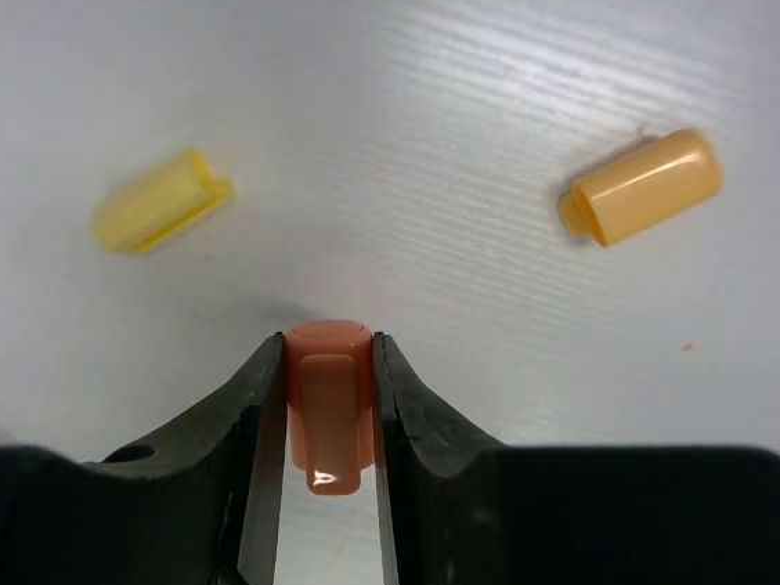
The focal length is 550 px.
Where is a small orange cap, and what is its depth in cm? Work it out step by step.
Position in the image: (328, 405)
Opposite edges: (328, 320), (330, 494)
Size in the image = √((330 - 328)² + (494 - 320)²) = 174 px
Actual size ≈ 4.6 cm
Depth = focal length × actual size / size in the image = 550 × 4.6 / 174 = 14.5 cm
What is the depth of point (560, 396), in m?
0.203
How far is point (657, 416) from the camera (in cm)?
20.3
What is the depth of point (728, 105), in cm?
18.1
